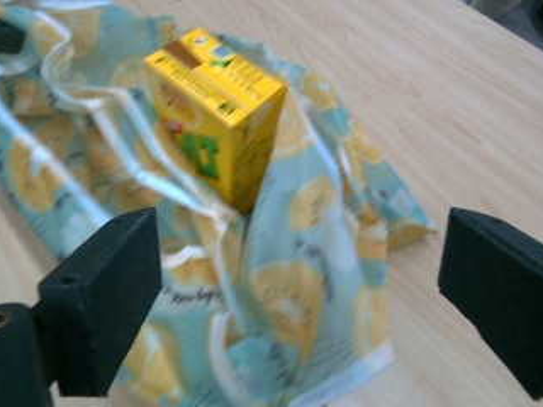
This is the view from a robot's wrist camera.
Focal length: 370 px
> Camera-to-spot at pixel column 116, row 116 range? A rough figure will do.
22 centimetres or so.
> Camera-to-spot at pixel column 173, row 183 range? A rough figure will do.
21 centimetres or so.
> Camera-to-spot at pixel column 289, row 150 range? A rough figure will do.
19 centimetres or so.
